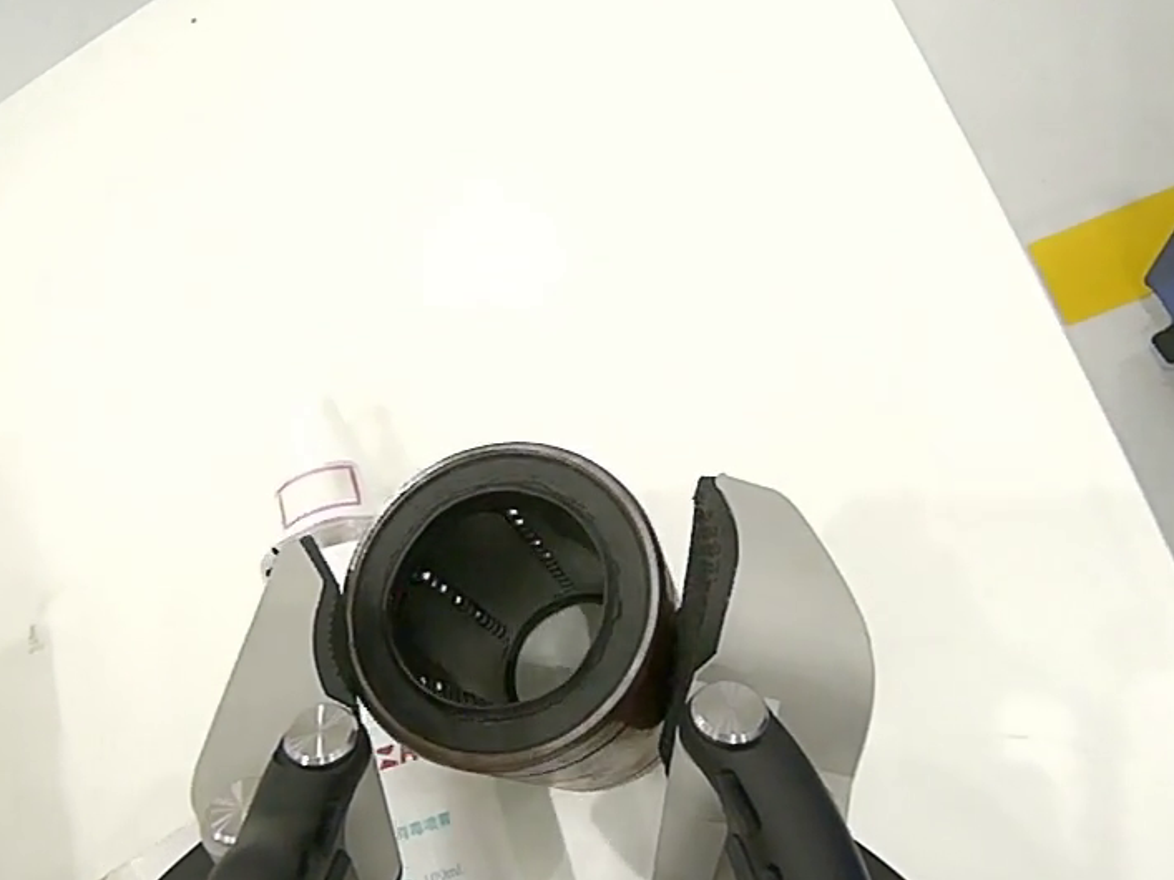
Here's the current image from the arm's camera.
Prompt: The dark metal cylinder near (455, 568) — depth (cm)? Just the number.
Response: 12.5

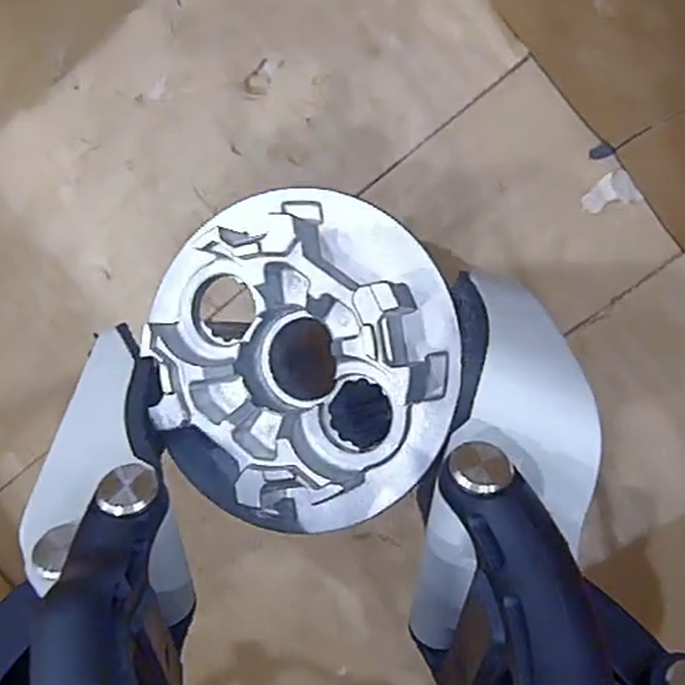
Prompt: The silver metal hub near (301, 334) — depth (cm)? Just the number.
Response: 11.2

